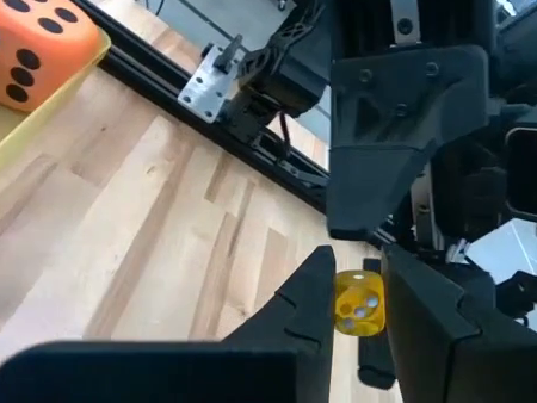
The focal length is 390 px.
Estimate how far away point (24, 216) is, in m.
0.292
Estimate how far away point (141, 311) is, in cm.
31.0
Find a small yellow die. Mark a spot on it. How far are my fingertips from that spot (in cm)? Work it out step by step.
Where the fingertips would meet: at (360, 259), depth ≈ 11.0 cm
Small yellow die: at (359, 304), depth ≈ 9.9 cm
Ahead = object depth - fingertip depth = 9.9 - 11.0 = -1.1 cm
Right of the fingertips ≈ -0.1 cm
Down from the fingertips ≈ 1.0 cm
Distance = √(ahead² + right² + down²) = √((-1.1)² + (-0.1)² + 1.0²) = 1.5 cm
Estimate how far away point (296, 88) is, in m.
0.439
